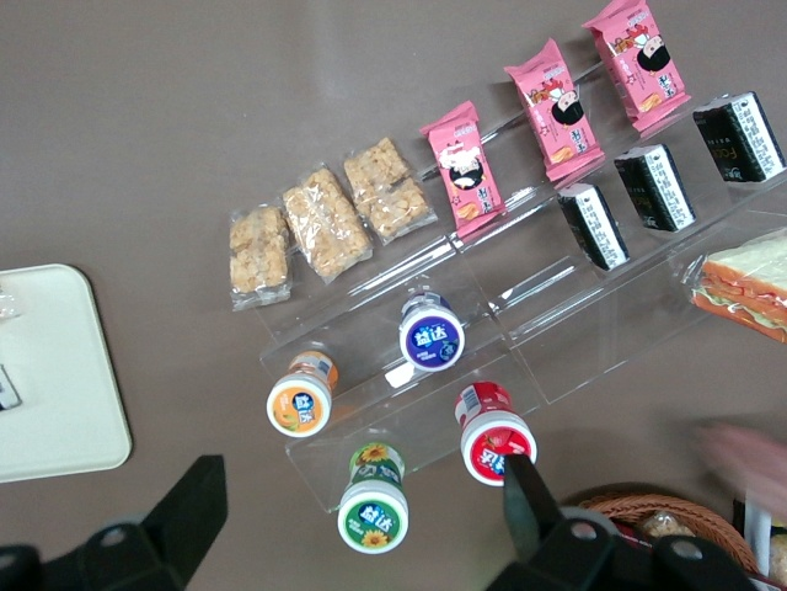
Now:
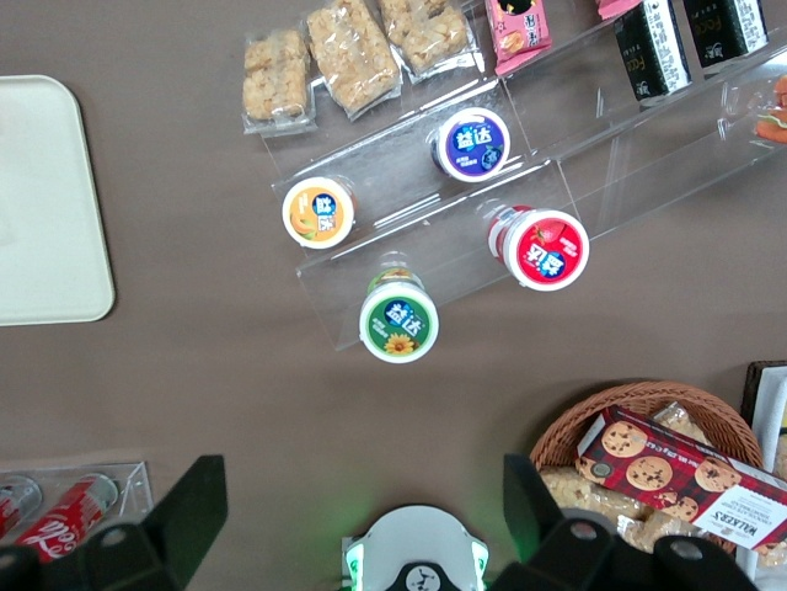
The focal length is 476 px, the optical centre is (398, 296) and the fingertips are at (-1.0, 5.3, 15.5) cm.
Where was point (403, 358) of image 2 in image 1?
[380, 549]
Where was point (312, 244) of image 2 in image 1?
[296, 434]
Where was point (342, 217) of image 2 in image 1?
[320, 410]
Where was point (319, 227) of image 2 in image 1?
[300, 420]
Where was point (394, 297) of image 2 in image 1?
[365, 501]
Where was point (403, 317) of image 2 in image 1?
[375, 517]
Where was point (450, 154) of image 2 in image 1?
[411, 351]
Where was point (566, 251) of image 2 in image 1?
[515, 452]
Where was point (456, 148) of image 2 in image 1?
[416, 345]
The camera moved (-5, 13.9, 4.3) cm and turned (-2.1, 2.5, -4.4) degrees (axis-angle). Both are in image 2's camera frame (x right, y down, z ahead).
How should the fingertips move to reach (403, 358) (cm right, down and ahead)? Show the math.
Match in image 1: (380, 549)
Lens distortion: small
Without the rotation = (380, 549) rotated by (2.1, -2.5, 4.4) degrees = (341, 525)
Parallax in y = 525 − 358 = 167 px
Pixels from centre = 525 − 296 = 229 px
Depth = (focal length × move down − pixels from centre × move ahead) / parallax = (476 × 13.9 − 229 × 4.3) / 167 = (6616.4 − 984.7) / 167 = 5631.7 / 167 = 33.7 cm
Right of the camera = (x − centre x) × depth / focal length = (403 − 398) × 33.7 / 476 = 0.4 cm
Down from the camera = (y − centre y) × depth / focal length = (358 − 296) × 33.7 / 476 = 4.4 cm
From the fingertips = (right, down, depth) − fingertips = (0.4, 4.4, 33.7) − (-1.0, 5.3, 15.5) = (1.4, -0.9, 18.2) cm
Between the fingers? no
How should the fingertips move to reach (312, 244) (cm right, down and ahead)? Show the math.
Match in image 1: (296, 434)
Lens distortion: small
Without the rotation = (296, 434) rotated by (2.1, -2.5, 4.4) degrees = (265, 408)
Parallax in y = 408 − 244 = 164 px
Pixels from centre = 408 − 296 = 112 px
Depth = (focal length × move down − pixels from centre × move ahead) / parallax = (476 × 13.9 − 112 × 4.3) / 164 = (6616.4 − 481.6) / 164 = 6134.8 / 164 = 37.4 cm
Right of the camera = (x − centre x) × depth / focal length = (312 − 398) × 37.4 / 476 = -6.8 cm
Down from the camera = (y − centre y) × depth / focal length = (244 − 296) × 37.4 / 476 = -4.1 cm
From the fingertips = (right, down, depth) − fingertips = (-6.8, -4.1, 37.4) − (-1.0, 5.3, 15.5) = (-5.8, -9.4, 21.9) cm
Between the fingers? no
